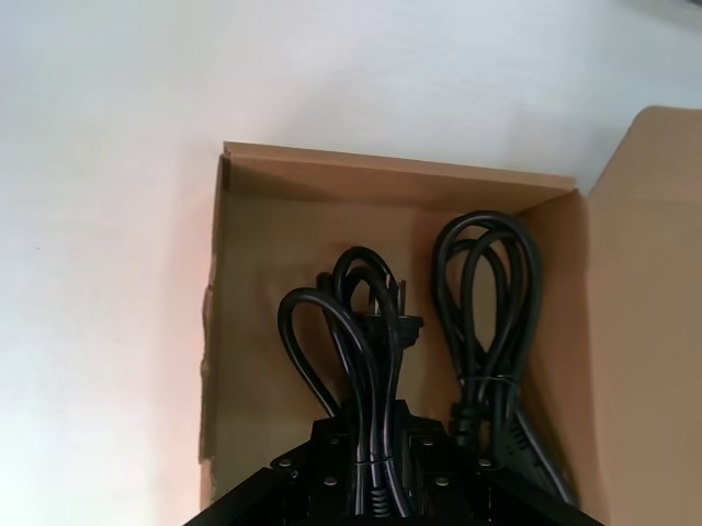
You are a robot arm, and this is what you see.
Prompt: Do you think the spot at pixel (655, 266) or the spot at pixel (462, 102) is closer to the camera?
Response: The spot at pixel (655, 266)

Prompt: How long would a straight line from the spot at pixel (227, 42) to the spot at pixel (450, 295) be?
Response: 18.5 centimeters

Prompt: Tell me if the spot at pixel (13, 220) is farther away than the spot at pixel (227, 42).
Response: No

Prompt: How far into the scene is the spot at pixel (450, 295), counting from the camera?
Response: 23.0 centimeters

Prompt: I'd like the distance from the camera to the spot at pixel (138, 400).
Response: 20.4 centimeters

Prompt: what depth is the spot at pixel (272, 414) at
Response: 21.5 centimeters

